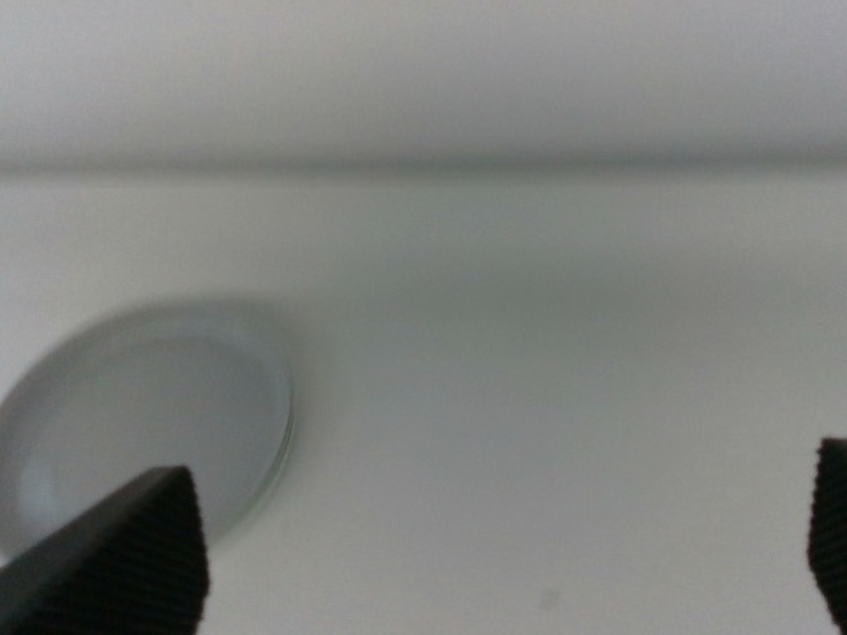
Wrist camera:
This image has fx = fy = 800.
remaining fingertip advance to the bowl located at (126, 433) (centimeters): 34.1
sideways offset of the bowl located at (126, 433) from fingertips (centimeters; positive means right): -22.6
